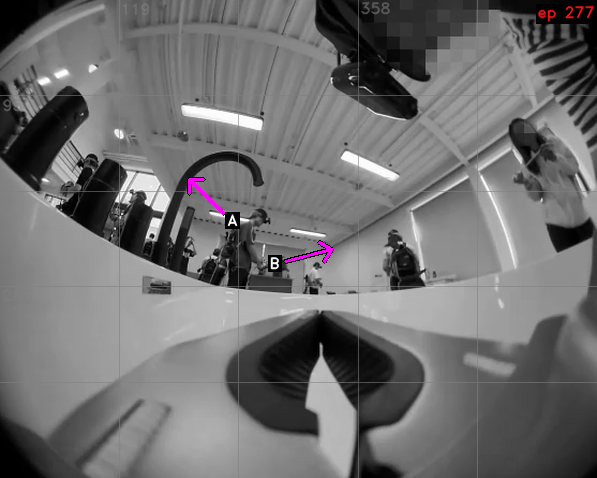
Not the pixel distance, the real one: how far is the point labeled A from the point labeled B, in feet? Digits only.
18.4
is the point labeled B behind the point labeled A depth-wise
Yes.
